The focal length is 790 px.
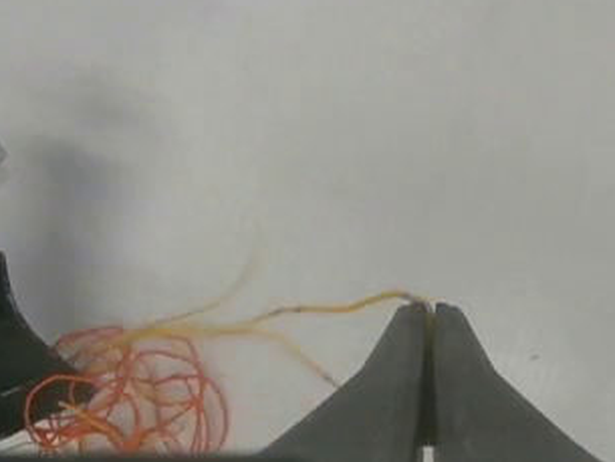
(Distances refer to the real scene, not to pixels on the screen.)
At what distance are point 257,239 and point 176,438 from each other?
12.9 cm

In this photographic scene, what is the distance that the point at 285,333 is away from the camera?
0.48 meters

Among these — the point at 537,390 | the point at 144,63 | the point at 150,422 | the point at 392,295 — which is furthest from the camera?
the point at 144,63

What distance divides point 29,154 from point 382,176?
0.806 feet

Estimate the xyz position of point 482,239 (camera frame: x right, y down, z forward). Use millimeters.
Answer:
(102, 5, 446)

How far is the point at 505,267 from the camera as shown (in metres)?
0.44

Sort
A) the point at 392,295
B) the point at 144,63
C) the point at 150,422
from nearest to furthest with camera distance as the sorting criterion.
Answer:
the point at 392,295
the point at 150,422
the point at 144,63

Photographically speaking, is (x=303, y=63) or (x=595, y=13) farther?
(x=303, y=63)

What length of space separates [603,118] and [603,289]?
0.10 m

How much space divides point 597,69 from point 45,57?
14.54 inches

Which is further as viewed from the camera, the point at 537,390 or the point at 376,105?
the point at 376,105

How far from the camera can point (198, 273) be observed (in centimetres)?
50.4

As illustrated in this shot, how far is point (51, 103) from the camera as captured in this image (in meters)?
0.56

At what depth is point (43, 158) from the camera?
55.6 centimetres

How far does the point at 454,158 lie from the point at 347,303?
4.20 inches

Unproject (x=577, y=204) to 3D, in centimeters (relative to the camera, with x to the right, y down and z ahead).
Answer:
(15.2, -1.5, 42.5)

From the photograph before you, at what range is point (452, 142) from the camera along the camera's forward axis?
0.46 meters

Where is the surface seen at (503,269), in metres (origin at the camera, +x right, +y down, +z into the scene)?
(0.113, 0.022, 0.440)

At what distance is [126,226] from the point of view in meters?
0.53

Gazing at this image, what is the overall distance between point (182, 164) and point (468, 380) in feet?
1.42

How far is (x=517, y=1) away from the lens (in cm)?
45.0

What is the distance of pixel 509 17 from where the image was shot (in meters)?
0.45

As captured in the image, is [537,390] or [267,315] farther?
[267,315]
